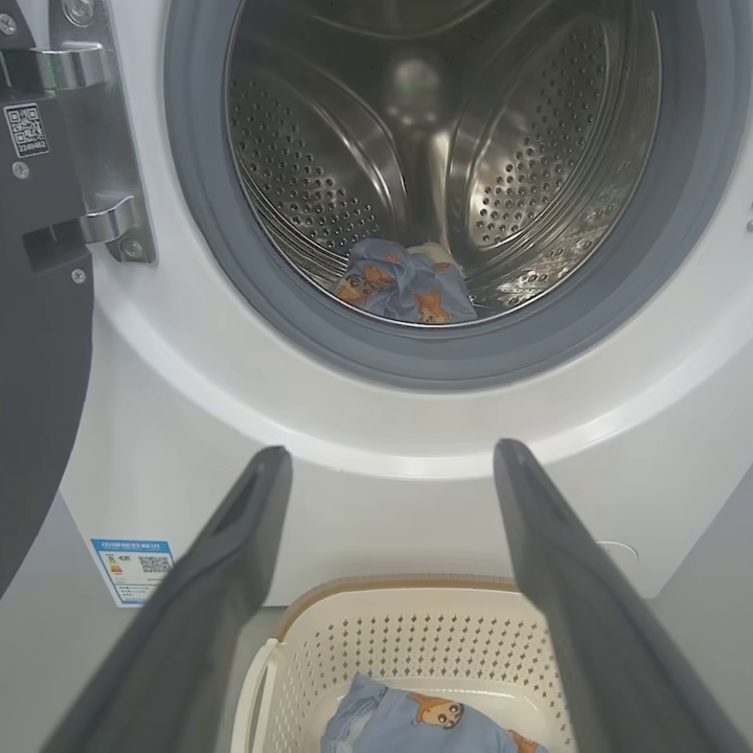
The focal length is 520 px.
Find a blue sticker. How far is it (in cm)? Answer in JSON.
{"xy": [135, 561], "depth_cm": 44.7}
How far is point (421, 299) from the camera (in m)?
0.540
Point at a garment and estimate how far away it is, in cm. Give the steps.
Pixel: (400, 283)
Edge pixels: (342, 276), (465, 286)
Apparent span = √((465 − 342)² + (286 − 276)²) = 123 px
Real span ≈ 12.8 cm
Distance from the camera = focal length × real span / apparent span = 520 × 12.8 / 123 = 54.1 cm
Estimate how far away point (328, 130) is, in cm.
62.0
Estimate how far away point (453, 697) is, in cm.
47.7
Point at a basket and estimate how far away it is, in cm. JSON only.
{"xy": [446, 636], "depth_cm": 46.4}
